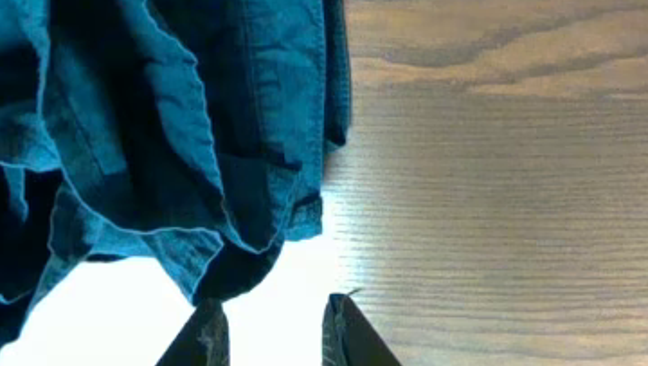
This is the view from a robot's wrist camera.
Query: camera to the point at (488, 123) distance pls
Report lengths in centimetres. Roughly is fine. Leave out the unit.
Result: 34
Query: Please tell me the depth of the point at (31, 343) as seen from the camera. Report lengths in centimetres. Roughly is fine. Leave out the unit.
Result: 38
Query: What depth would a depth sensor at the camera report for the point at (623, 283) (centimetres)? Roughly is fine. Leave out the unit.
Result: 37
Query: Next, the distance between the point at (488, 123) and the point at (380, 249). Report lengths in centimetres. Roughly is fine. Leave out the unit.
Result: 10
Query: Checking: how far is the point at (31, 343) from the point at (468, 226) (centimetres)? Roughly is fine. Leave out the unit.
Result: 29
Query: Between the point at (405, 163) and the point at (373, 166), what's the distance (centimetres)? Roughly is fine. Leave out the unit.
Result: 2
